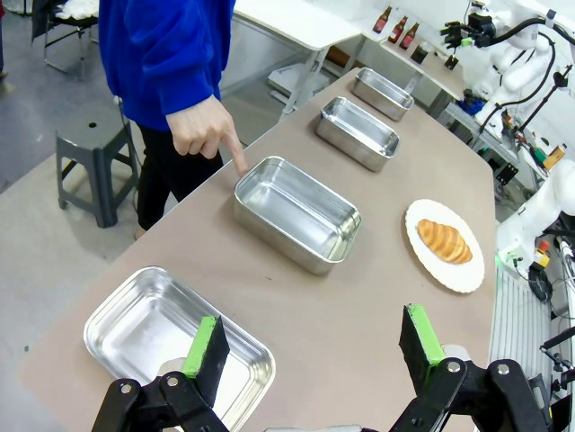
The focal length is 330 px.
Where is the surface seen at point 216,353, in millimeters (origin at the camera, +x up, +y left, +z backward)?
(-55, 30, -126)

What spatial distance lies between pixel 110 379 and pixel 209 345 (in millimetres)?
269

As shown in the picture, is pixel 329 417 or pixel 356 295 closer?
pixel 329 417

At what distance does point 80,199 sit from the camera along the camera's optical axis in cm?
124.1

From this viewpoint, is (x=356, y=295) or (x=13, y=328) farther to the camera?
(x=13, y=328)

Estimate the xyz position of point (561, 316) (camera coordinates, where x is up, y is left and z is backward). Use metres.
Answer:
(-0.370, -1.065, -0.903)

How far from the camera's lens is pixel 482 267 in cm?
61.5

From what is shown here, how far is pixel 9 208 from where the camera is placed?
114.7 cm

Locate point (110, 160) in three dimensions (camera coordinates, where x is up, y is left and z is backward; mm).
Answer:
(238, 698, -1145)

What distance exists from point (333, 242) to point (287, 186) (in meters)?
0.118

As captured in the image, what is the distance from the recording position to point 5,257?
40.56 inches

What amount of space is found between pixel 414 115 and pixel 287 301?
31.21 inches

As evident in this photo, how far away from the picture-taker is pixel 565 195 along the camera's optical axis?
0.711 metres

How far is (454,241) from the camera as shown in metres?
0.578

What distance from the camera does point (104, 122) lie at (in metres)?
1.117

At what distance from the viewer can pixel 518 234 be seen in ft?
2.866

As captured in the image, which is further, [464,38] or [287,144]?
[464,38]

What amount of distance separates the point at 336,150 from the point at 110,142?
35.10 inches

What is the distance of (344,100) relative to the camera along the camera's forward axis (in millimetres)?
718

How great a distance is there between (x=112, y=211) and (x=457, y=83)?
7.182ft

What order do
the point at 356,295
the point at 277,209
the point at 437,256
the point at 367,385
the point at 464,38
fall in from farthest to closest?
the point at 464,38 → the point at 437,256 → the point at 277,209 → the point at 356,295 → the point at 367,385

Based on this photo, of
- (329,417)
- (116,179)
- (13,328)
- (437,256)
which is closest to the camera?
(329,417)

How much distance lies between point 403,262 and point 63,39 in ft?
9.689
